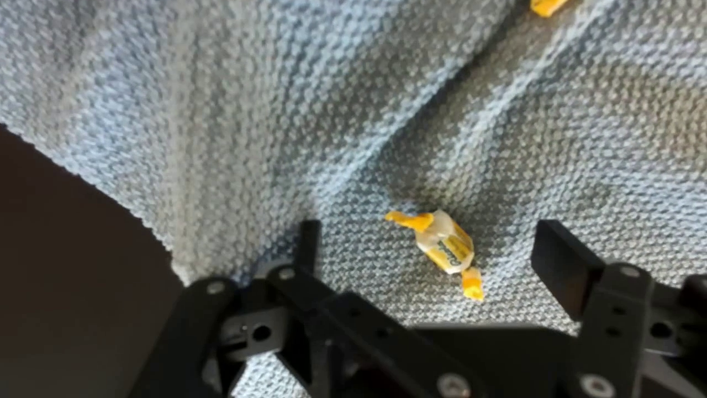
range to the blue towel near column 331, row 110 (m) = 0.128
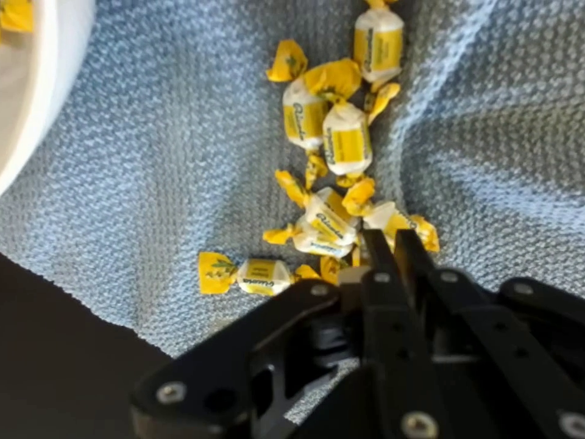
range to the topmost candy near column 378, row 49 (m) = 0.153
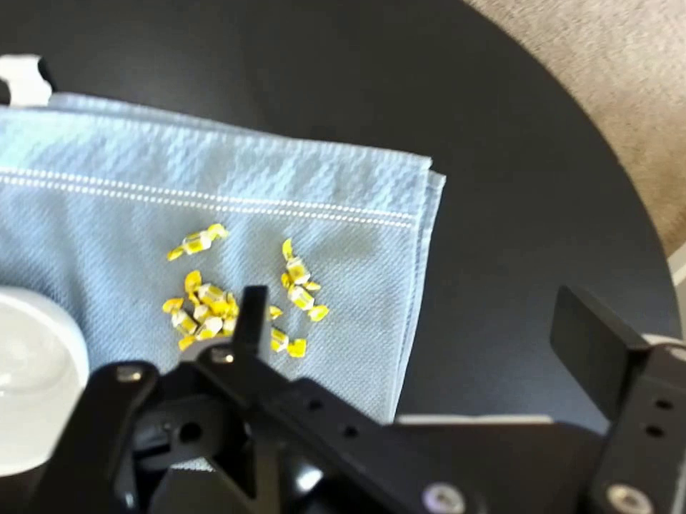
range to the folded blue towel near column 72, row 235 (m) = 0.435
